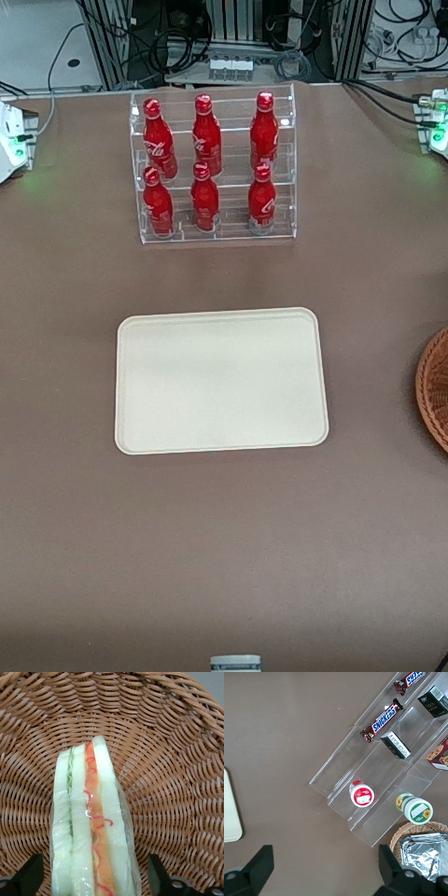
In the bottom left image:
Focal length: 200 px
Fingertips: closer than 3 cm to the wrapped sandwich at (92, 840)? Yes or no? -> No
